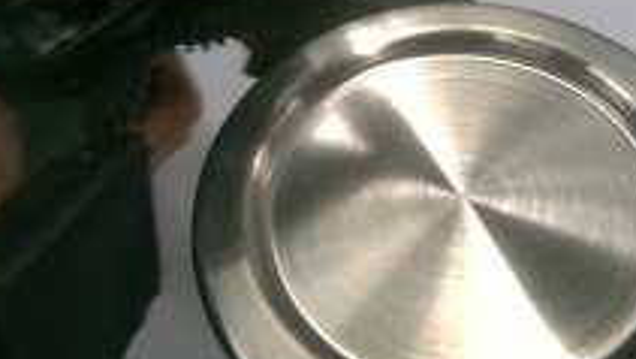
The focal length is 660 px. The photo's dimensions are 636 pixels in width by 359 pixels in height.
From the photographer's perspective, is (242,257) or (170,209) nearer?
(242,257)

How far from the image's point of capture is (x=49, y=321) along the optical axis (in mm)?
71

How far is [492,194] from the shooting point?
3.30 inches

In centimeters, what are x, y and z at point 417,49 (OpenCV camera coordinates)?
(1.5, -1.9, 9.5)

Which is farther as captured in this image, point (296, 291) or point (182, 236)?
point (182, 236)

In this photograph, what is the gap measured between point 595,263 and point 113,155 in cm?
6.4

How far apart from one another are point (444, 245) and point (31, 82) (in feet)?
0.30

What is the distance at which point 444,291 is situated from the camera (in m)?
0.08

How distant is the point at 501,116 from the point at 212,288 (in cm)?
4.4

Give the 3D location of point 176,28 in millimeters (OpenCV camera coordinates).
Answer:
(-29, -32, 139)

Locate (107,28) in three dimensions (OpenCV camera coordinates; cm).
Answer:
(-4.1, -3.0, 13.2)

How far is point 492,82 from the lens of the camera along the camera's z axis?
0.298 ft

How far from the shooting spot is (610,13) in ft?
0.95

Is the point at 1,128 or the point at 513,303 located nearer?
the point at 513,303

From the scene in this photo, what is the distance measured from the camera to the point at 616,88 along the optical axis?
0.290 feet

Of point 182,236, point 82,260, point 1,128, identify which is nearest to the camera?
point 82,260

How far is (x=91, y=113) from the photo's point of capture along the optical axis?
135 mm

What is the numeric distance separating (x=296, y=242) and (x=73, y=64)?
73 millimetres

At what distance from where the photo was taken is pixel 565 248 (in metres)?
0.08

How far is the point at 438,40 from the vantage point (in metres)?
0.10

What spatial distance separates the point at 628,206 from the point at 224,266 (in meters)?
0.05

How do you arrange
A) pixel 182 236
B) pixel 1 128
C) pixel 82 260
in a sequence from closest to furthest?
pixel 82 260 < pixel 1 128 < pixel 182 236

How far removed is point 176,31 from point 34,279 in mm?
82
